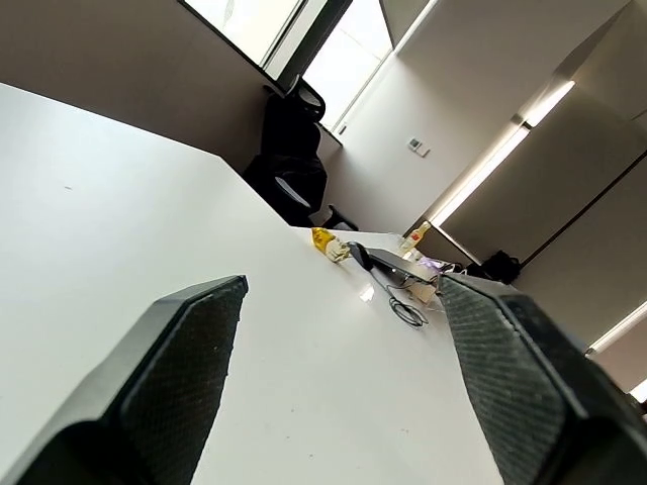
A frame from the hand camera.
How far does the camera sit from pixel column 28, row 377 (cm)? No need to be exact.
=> 16
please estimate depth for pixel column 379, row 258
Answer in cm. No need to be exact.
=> 91
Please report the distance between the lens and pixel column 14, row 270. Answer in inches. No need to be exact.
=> 8
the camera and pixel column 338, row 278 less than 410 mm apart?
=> no
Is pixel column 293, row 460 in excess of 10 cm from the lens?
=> yes
